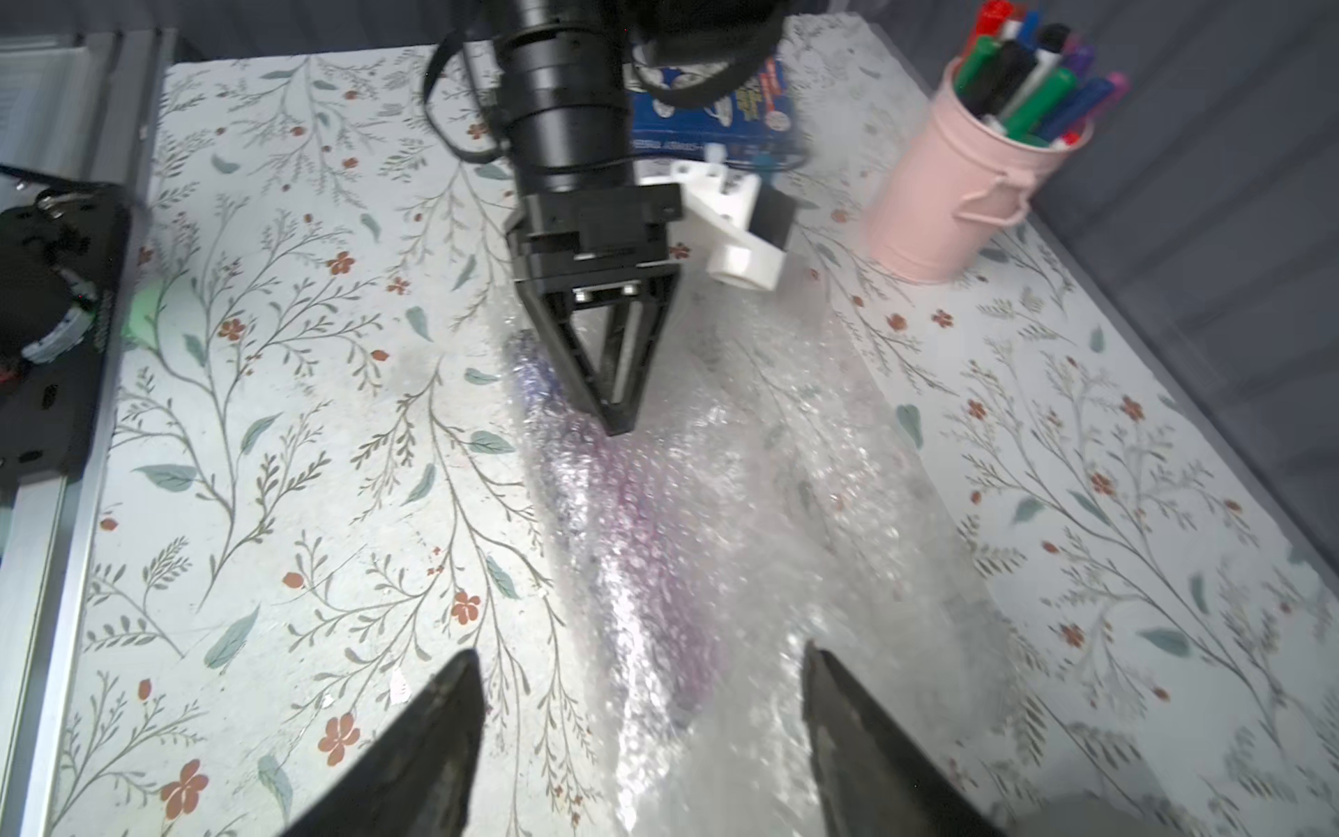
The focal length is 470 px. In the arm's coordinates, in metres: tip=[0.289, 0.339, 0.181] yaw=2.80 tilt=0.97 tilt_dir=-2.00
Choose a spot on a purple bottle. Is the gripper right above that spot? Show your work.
Purple bottle: at (653, 535)
Going straight down, the gripper lands at: (608, 683)
Offset right in the picture: about 0.022 m
Offset up in the picture: about 0.073 m
Picture right, in the arm's axes = (cos(yaw), sin(yaw)) = (cos(2.80), sin(2.80)) = (-0.942, 0.335)
Picture up, in the arm's axes = (-sin(yaw), cos(yaw)) = (-0.335, -0.942)
Move = offset right * picture right + offset up * picture up = 0.022 * (-0.942, 0.335) + 0.073 * (-0.335, -0.942) = (-0.045, -0.061) m
New position = tip + move = (0.289, 0.339) + (-0.045, -0.061) = (0.244, 0.278) m
Distance to move = sqrt((-0.045)^2 + (-0.061)^2) = 0.076 m
Lined up (within 0.02 m)? 0.076 >= 0.02, so no
